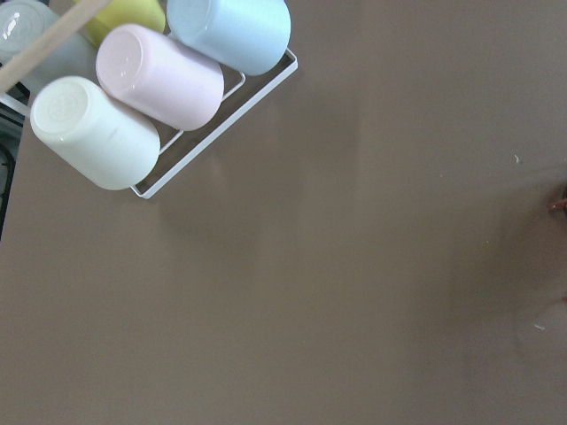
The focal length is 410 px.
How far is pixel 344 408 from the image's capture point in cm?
39.4

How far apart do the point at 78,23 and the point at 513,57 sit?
0.410 m

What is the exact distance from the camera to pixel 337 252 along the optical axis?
0.418 m

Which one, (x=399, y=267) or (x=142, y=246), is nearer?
(x=399, y=267)

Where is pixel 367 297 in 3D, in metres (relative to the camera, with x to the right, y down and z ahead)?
(0.082, 0.081, 0.408)

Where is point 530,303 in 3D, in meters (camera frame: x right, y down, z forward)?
(0.232, 0.084, 0.388)

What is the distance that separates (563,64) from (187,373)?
1.630 feet

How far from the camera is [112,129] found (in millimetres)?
317

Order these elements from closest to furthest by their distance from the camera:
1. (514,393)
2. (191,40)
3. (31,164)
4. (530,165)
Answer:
1. (191,40)
2. (514,393)
3. (530,165)
4. (31,164)

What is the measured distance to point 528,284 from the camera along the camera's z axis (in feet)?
1.281

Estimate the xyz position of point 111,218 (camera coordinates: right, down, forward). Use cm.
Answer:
(-19.1, 0.4, 45.7)

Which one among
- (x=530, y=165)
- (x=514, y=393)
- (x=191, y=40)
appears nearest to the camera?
(x=191, y=40)

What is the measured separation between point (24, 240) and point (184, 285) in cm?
19.8

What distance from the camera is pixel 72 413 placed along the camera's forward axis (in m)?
0.427

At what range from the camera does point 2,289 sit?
460mm

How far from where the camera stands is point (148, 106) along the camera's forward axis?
12.67 inches

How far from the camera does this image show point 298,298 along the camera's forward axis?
0.417 meters

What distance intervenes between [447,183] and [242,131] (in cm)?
22.3

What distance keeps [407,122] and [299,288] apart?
20.5cm

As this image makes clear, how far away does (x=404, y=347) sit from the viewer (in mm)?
396

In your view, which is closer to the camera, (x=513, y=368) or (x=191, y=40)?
(x=191, y=40)

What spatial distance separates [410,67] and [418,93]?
0.030 meters
